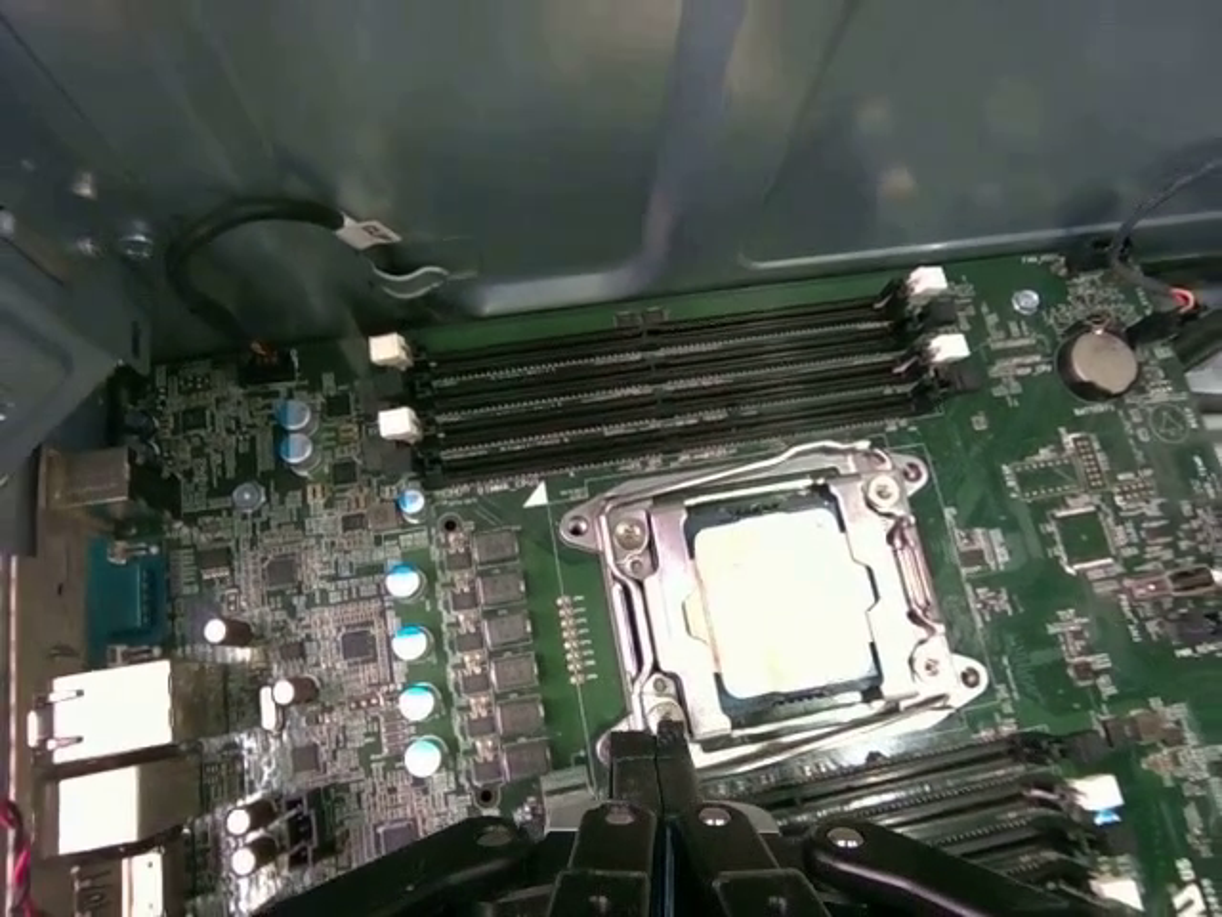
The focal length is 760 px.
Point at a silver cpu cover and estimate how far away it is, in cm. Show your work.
Position in the image: (770, 591)
Endpoints: (617, 637), (928, 573)
Apparent span = √((928 - 617)² + (637 - 573)²) = 318 px
Real span ≈ 8.3 cm
Depth = focal length × real span / apparent span = 760 × 8.3 / 318 = 19.8 cm
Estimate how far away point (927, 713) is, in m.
0.19
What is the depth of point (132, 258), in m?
0.15
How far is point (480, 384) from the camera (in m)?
0.20
